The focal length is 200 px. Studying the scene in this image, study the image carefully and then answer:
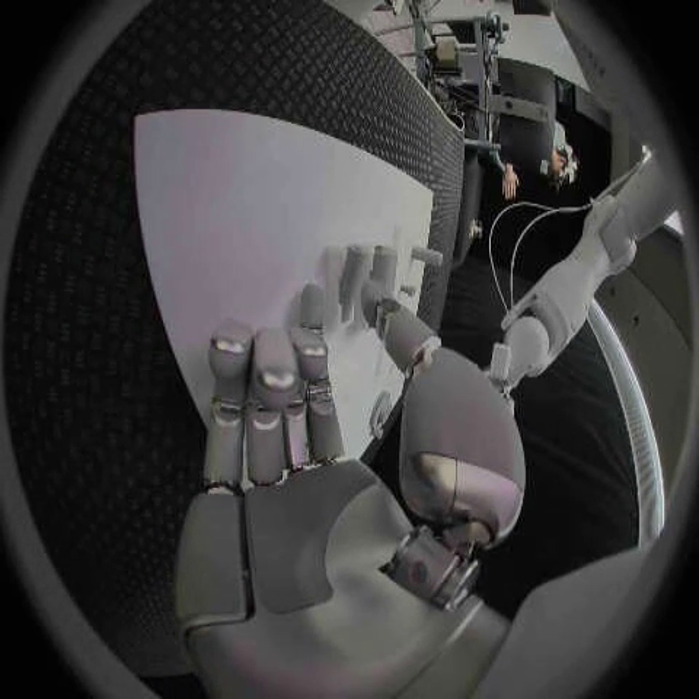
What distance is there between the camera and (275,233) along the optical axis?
0.109 meters

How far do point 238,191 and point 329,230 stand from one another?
0.076 meters

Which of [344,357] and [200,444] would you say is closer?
[200,444]

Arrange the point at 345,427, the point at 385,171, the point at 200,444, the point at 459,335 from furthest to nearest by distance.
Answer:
1. the point at 459,335
2. the point at 345,427
3. the point at 385,171
4. the point at 200,444

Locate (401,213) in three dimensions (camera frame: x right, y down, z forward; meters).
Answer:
(0.073, -0.140, 0.224)

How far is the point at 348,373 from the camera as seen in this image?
0.742ft

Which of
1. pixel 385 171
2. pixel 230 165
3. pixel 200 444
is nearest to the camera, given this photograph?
pixel 230 165

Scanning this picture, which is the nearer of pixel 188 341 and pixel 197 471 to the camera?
pixel 188 341

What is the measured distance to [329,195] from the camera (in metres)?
0.132

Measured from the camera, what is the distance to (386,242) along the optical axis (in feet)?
0.695

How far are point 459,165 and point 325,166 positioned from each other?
58.2 centimetres

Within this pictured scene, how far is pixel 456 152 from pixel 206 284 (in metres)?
0.622

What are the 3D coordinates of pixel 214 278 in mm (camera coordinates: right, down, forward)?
(-69, -30, 88)

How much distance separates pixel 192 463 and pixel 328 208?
0.585ft

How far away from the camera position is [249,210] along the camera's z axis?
9.1 centimetres

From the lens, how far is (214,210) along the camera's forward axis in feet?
0.251

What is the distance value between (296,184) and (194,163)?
0.210 feet

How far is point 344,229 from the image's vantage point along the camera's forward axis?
15.4cm

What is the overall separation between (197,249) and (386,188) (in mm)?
190

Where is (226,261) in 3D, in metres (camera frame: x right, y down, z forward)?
(-0.064, -0.038, 0.091)

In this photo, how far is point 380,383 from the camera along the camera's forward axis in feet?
1.077

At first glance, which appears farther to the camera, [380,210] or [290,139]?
[380,210]

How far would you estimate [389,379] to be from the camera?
1.186 ft
